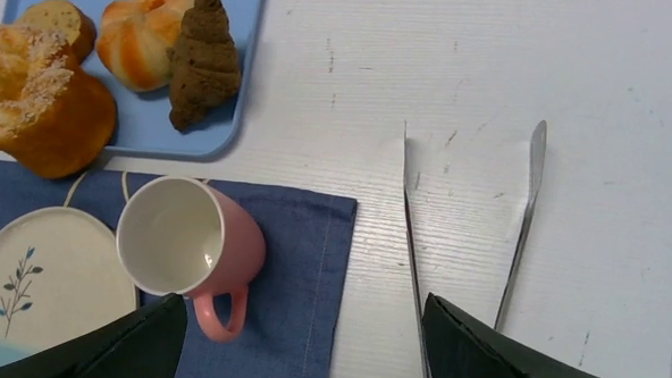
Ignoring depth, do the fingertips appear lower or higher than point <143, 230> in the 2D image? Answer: The fingertips are lower in the 2D image.
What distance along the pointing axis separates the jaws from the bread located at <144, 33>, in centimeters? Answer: Still 31.4 cm.
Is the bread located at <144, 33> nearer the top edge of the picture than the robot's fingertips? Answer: Yes.
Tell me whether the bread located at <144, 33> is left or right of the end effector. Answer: I'm going with left.
